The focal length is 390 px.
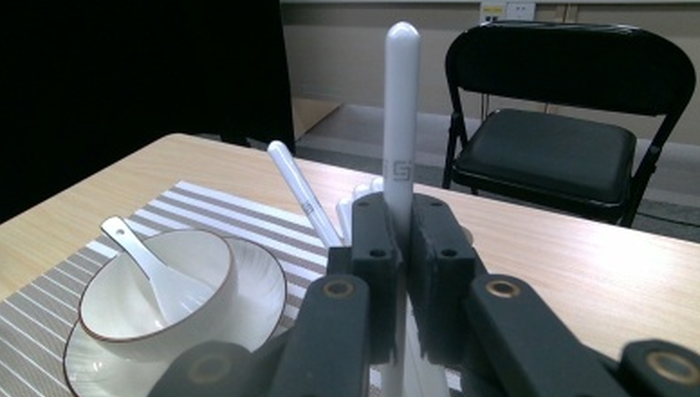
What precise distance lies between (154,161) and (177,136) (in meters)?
0.09

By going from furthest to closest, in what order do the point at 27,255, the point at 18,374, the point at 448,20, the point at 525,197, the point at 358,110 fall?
the point at 358,110 > the point at 448,20 > the point at 525,197 > the point at 27,255 > the point at 18,374

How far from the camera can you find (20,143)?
4.054 ft

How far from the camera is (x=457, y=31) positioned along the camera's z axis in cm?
140.7

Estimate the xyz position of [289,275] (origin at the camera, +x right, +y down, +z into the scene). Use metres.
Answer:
(-0.061, 0.078, 0.400)

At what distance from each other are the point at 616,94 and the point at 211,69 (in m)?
1.46

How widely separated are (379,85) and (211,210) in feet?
4.33

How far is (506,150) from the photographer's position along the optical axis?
976 millimetres

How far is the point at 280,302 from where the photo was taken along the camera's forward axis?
339 millimetres

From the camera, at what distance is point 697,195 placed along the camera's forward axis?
4.450 ft

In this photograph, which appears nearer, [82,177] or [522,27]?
[522,27]

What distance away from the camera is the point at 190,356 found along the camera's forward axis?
0.187 feet

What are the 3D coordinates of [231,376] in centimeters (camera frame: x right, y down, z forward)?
(-1.6, 2.4, 5.4)

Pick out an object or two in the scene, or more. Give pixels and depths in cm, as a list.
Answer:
- upright white utensil handle (399, 101): 9.1 cm

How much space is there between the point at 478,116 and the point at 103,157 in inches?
57.33

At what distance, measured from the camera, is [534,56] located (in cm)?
72.8

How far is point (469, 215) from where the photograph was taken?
447 mm

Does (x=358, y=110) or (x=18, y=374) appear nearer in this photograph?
(x=18, y=374)
